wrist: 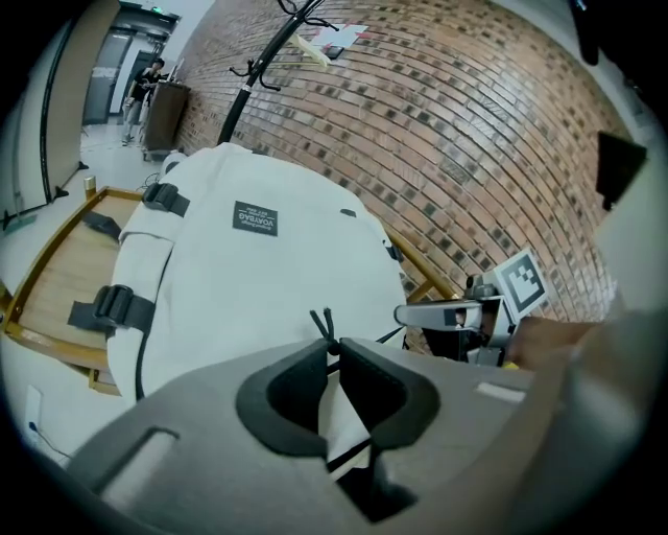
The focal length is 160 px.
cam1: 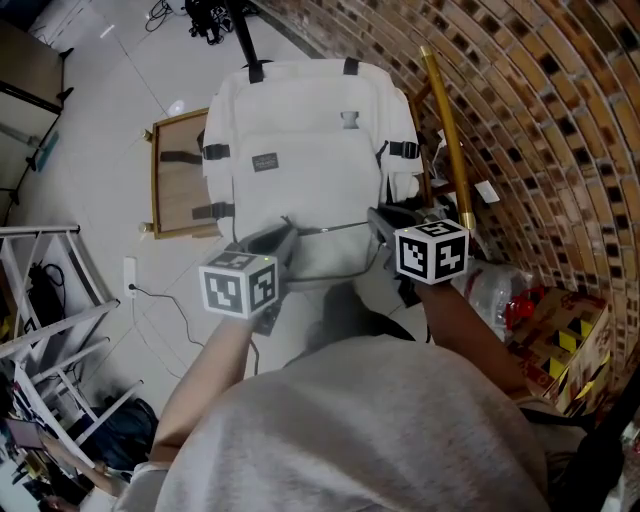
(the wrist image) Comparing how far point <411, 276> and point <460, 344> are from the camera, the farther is point <411, 276>.
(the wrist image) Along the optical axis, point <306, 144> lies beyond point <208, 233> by 22 in.
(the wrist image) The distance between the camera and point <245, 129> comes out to 31 in.
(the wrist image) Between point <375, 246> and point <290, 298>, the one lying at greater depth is point <375, 246>.
